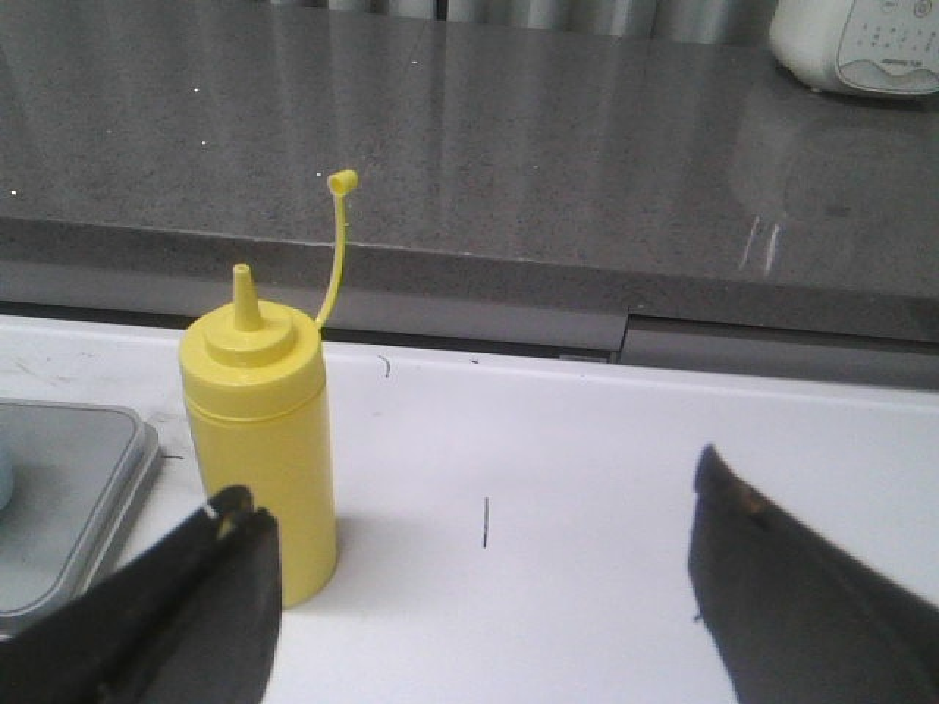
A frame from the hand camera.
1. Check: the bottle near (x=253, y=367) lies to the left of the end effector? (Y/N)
Y
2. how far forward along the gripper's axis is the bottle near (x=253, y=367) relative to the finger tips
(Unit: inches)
Along the tool axis, the bottle near (x=253, y=367) sits beyond the tool tip by 7.1 in.
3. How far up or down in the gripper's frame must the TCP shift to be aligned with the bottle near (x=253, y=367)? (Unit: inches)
The up/down move of the end effector in its own frame that lines it up with the bottle near (x=253, y=367) is 1.9 in down.
